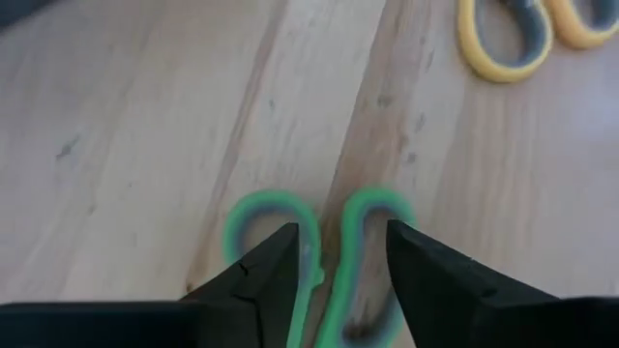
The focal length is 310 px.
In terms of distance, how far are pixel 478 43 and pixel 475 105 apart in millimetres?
27

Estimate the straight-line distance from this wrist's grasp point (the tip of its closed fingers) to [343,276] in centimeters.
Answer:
2.4

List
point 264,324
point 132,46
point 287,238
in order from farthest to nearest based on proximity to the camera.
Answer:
point 132,46 → point 287,238 → point 264,324

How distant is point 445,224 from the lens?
140mm

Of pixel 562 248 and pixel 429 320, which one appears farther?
pixel 562 248

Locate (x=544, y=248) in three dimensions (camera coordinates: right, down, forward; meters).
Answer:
(0.107, 0.033, 0.143)

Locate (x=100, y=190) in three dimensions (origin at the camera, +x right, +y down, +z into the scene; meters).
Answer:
(-0.088, 0.005, 0.129)

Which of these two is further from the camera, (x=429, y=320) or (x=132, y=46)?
(x=132, y=46)

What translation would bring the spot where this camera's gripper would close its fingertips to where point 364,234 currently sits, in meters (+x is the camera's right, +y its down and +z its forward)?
(0.012, 0.005, 0.024)

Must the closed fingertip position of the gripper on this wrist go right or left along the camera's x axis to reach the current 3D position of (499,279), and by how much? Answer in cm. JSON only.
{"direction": "right", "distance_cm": 2.9}

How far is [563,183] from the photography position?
0.473 feet

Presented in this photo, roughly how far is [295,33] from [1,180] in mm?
135

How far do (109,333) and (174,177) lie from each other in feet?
0.339

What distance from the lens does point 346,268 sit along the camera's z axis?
123 mm

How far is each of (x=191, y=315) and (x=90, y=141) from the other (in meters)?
0.126

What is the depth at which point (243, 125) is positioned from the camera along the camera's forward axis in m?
0.134

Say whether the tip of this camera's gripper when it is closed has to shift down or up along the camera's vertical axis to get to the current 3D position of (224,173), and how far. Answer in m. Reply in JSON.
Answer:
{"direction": "up", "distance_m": 0.021}

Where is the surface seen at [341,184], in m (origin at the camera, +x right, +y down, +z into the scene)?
(0.013, 0.002, 0.137)

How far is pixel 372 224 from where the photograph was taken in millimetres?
135

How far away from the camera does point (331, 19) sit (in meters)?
0.136

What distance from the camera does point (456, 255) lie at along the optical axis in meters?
0.077

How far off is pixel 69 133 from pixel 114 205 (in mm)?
35

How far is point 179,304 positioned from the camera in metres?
0.035

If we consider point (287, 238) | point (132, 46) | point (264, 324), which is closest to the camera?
point (264, 324)

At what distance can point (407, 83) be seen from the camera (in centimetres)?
13.9
